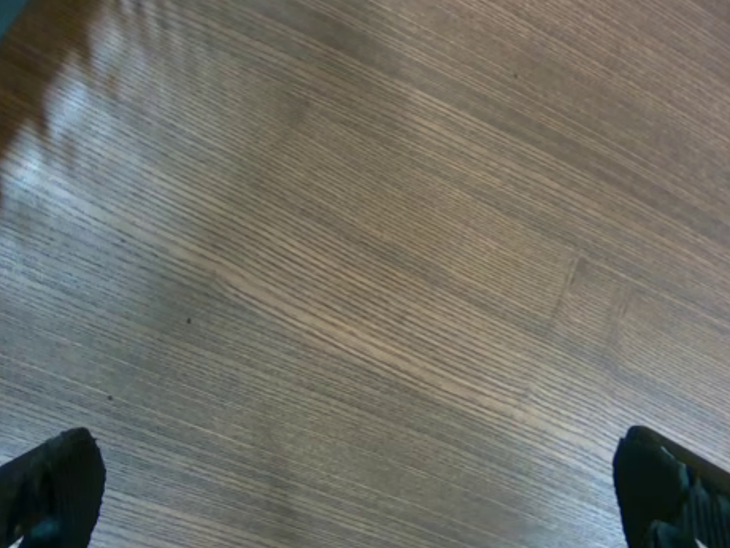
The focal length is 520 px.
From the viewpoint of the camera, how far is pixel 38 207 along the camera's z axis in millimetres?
216

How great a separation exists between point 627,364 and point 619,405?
23 mm

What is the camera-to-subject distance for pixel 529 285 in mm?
269

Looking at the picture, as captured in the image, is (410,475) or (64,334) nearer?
(64,334)

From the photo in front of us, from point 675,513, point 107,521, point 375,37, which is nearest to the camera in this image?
point 675,513

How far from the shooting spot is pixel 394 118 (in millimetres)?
261

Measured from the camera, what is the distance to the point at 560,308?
0.892 feet

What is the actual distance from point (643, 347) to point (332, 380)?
17.3 centimetres

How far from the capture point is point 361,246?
24.9 cm

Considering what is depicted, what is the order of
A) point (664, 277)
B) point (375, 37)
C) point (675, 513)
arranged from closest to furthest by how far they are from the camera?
point (675, 513)
point (375, 37)
point (664, 277)

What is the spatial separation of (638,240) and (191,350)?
24.4 centimetres

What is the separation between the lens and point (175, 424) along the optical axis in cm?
22.0

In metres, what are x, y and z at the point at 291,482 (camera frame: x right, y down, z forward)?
(-0.033, 0.093, 0.229)

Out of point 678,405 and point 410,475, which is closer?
point 410,475

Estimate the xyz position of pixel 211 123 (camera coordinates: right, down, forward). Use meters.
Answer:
(-0.071, -0.070, 0.238)

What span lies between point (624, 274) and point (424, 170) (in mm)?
126

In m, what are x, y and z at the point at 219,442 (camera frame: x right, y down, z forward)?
(-0.063, 0.073, 0.224)

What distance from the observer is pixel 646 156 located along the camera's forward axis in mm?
296

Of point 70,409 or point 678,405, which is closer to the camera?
point 70,409

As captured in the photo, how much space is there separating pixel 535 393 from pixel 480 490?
5.6 cm

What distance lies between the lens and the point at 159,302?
0.224 m

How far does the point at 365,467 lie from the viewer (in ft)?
0.782

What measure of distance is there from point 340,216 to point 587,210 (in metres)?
0.139
